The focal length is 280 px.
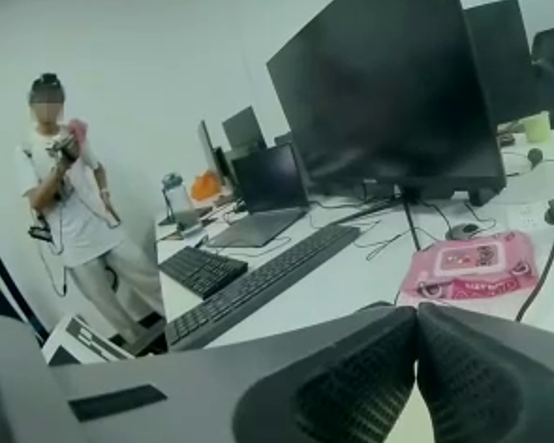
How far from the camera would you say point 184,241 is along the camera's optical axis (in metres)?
1.257

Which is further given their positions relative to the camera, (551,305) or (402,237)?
(402,237)

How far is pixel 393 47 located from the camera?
1.173 feet

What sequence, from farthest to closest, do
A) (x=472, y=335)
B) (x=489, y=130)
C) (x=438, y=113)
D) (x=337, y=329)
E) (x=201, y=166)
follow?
(x=201, y=166)
(x=438, y=113)
(x=489, y=130)
(x=337, y=329)
(x=472, y=335)

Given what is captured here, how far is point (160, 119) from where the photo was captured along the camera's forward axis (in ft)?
7.942

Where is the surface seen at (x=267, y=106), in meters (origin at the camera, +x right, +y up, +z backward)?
(-0.139, 1.090, -2.728)

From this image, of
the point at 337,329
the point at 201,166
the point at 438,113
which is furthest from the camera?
the point at 201,166

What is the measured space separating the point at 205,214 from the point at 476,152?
1.484 meters

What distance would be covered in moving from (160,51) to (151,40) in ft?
0.436

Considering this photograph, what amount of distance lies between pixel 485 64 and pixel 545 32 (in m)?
0.680

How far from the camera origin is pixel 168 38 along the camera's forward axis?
2.346m

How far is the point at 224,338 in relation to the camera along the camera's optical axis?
20.69 inches

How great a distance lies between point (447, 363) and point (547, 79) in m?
1.477

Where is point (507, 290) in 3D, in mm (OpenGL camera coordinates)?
(264, -99, -270)

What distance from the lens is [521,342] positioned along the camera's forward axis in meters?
0.058

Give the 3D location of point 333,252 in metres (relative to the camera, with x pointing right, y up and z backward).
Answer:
(0.116, -0.068, -0.617)

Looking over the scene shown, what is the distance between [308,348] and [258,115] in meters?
2.823

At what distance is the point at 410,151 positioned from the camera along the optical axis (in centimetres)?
43.6

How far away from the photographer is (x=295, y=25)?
2718 millimetres

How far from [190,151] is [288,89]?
1.964 meters

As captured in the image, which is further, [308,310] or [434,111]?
[308,310]

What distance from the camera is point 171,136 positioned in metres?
2.468

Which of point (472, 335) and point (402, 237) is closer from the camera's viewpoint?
point (472, 335)
